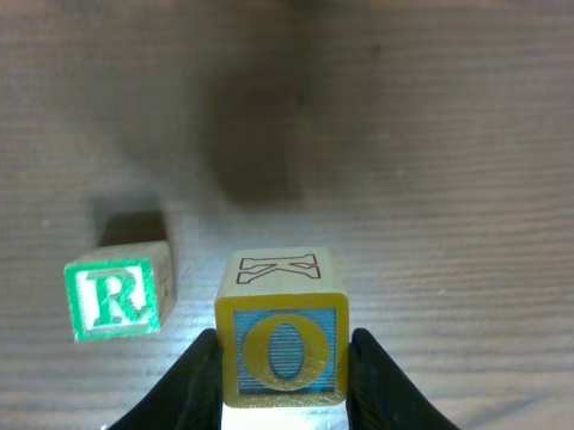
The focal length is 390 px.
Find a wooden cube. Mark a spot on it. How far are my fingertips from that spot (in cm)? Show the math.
Where the fingertips would meet: pixel (274, 352), depth ≈ 9.5 cm
Wooden cube: pixel (281, 299), depth ≈ 8.3 cm
Ahead = object depth - fingertip depth = 8.3 - 9.5 = -1.2 cm
Right of the fingertips ≈ 0.2 cm
Down from the fingertips ≈ -1.6 cm
Distance = √(ahead² + right² + down²) = √((-1.2)² + 0.2² + (-1.6)²) = 2.0 cm
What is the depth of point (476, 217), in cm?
17.3
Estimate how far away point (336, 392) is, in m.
0.083
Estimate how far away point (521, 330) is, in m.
0.181
